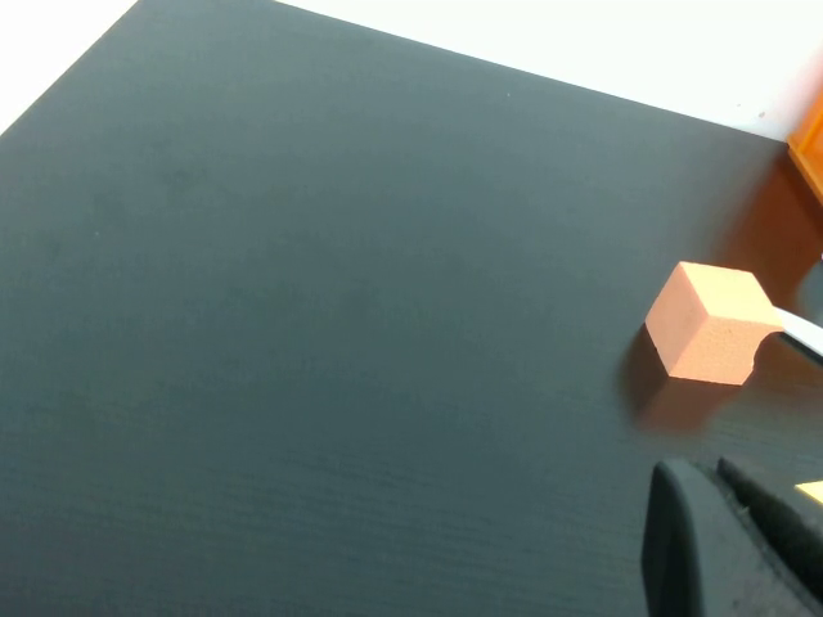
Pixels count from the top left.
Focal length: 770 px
What's the grasp width for the small orange cube seen at (710, 318)? (Unit: inches) Just the number. 2.1
